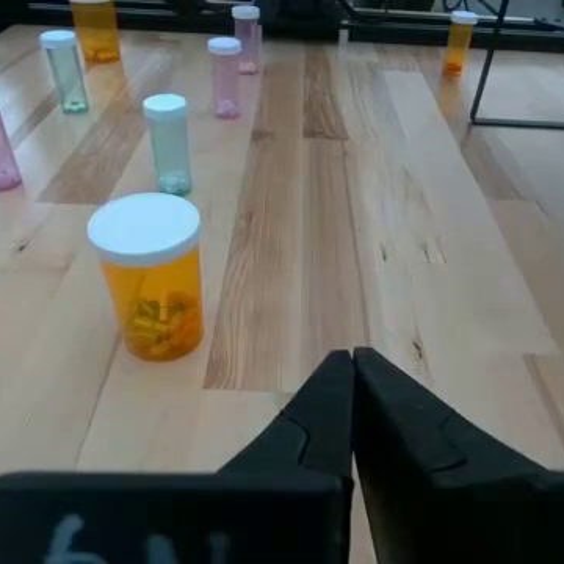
In a straight line, how far is the pale green medicine bottle @ column 163, row 104 from the fingertips? (Unit: cm) Answer in JSON.
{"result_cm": 25.9}
Moving forward 20 cm along where it's aimed, does the hand stay short of the small orange bottle @ column 146, row 226? Answer in JSON.
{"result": false}
Estimate how far the small orange bottle @ column 146, row 226 sits to the left or right of the gripper tips. (Unit: cm) Answer in JSON. Count right as positive.
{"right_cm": -7.5}
